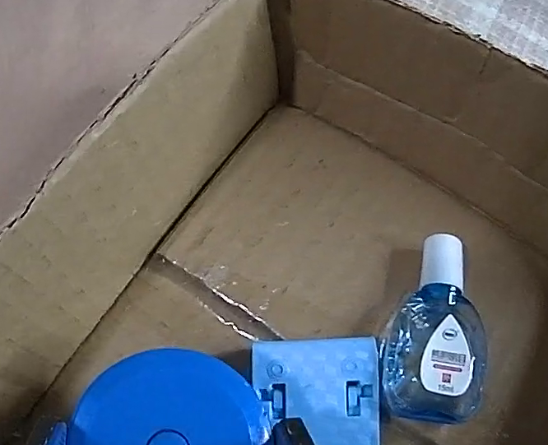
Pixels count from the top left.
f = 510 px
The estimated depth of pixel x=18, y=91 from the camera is 0.213 meters.
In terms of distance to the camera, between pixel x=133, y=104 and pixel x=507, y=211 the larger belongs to pixel x=507, y=211.
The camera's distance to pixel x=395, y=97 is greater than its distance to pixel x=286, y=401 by 0.030 meters.
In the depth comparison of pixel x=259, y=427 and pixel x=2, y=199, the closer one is pixel x=259, y=427.
